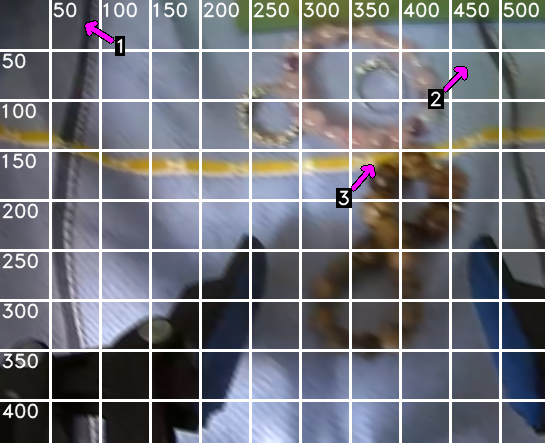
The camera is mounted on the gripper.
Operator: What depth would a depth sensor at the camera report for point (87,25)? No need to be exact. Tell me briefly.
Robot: Approximately 153 mm.
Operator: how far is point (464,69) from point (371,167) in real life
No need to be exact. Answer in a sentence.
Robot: I get 56 mm.
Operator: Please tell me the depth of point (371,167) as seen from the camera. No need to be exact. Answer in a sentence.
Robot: Point (371,167) sits about 147 mm away.
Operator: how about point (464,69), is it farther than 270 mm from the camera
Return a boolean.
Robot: false
